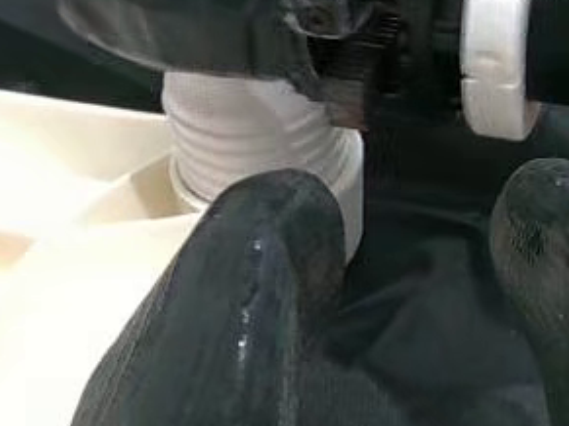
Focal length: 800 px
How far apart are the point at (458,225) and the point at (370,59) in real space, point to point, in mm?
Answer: 104 mm
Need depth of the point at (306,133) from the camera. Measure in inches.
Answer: 8.0 in
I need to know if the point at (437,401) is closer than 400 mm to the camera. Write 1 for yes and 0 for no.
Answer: 1
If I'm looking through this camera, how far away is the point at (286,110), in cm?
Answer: 19.6 cm
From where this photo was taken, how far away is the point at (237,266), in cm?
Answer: 7.2 cm
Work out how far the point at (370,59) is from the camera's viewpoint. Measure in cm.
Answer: 15.7 cm
